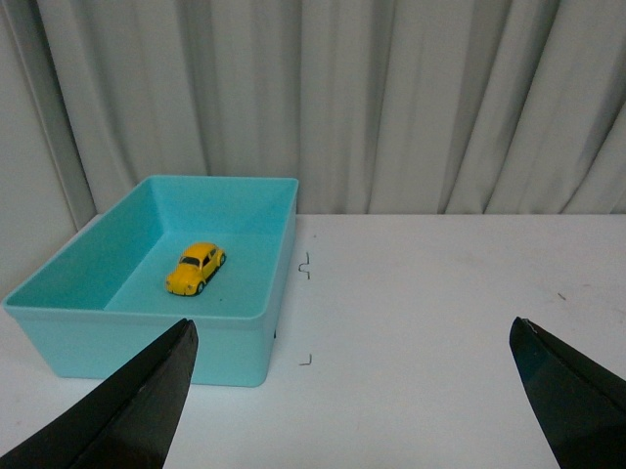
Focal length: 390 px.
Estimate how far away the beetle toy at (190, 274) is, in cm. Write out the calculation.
Physical size ≈ 8.0 cm
Opposite edges: (175, 294), (213, 244)
Size in pixels = √((213 - 175)² + (294 - 244)²) = 63 px
Depth = focal length × physical size / size in pixels = 390 × 8.0 / 63 = 49.5 cm
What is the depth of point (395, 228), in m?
0.682
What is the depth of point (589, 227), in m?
0.697
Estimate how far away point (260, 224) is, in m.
0.605
